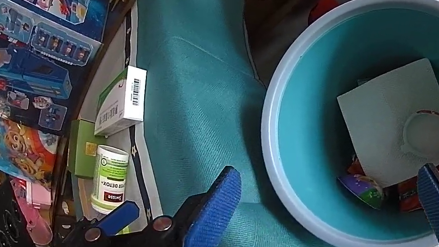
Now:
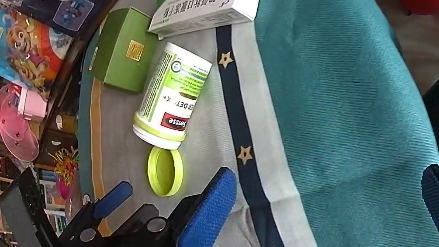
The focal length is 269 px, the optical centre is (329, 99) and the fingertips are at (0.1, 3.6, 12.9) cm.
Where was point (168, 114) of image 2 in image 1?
[106, 193]
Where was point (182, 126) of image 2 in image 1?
[118, 199]
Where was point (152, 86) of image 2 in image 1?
[95, 175]
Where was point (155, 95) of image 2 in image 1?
[97, 181]
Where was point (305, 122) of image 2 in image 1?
[168, 192]
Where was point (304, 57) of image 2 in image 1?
[162, 145]
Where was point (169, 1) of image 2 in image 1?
[100, 112]
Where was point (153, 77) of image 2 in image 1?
[94, 169]
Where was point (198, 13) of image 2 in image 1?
[112, 122]
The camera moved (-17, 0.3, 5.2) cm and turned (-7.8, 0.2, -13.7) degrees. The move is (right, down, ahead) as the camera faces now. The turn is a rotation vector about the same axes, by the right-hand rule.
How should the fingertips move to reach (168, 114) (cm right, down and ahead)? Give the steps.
Same point in image 1: (106, 193)
Lens distortion: too large to triangulate
Depth ≈ 20.0 cm
Right of the camera ≈ -13.8 cm
Down from the camera ≈ 1.3 cm
Offset = (right, down, depth) - fingertips = (-13.8, 1.3, 20.0) - (0.1, 3.6, 12.9) = (-13.9, -2.3, 7.1) cm
Between the fingers? no
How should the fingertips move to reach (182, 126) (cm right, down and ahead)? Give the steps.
Same point in image 1: (118, 199)
Lens distortion: too large to triangulate
Depth ≈ 21.7 cm
Right of the camera ≈ -13.4 cm
Down from the camera ≈ 2.4 cm
Offset = (right, down, depth) - fingertips = (-13.4, 2.4, 21.7) - (0.1, 3.6, 12.9) = (-13.5, -1.2, 8.8) cm
Between the fingers? no
